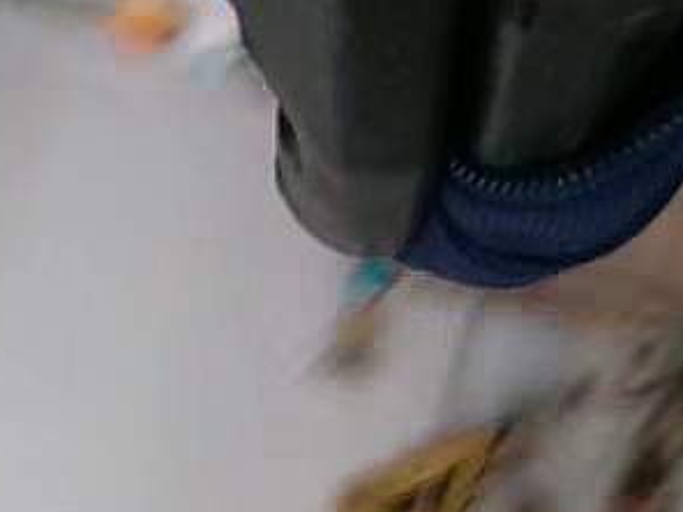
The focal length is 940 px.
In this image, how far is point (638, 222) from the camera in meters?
0.076

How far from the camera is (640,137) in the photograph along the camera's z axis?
67 mm

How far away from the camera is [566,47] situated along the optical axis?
6.0 centimetres

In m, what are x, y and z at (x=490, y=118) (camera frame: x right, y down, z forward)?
(0.011, -0.010, 0.067)

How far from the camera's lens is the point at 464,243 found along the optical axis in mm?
79

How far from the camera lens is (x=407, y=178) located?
72 millimetres

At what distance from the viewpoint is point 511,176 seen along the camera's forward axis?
71mm

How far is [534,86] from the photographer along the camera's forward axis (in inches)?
2.48

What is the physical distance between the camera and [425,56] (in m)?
0.062

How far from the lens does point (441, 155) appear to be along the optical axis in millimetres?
72
